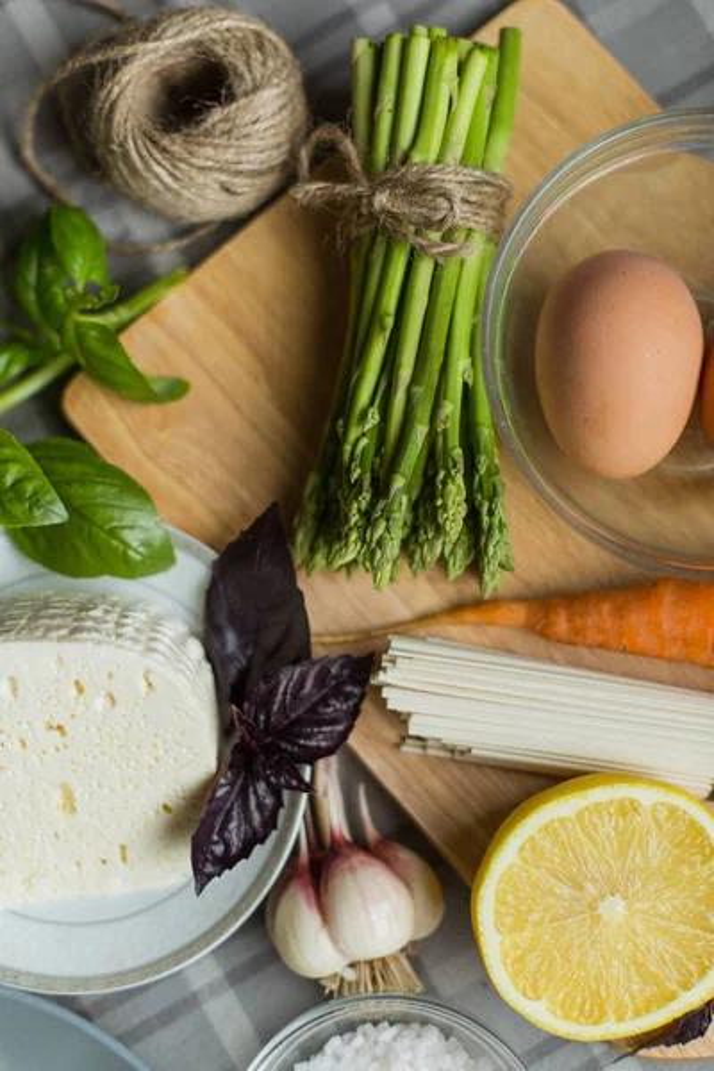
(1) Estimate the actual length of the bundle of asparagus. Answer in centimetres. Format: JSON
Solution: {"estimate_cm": 14.9}
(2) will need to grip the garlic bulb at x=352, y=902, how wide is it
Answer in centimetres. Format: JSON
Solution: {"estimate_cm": 4.9}
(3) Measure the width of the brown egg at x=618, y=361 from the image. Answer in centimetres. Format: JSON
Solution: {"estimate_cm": 4.1}
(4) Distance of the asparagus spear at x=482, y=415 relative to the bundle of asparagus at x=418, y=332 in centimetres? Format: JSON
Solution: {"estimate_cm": 2.8}
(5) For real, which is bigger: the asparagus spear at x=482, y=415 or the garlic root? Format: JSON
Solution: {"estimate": "asparagus spear"}
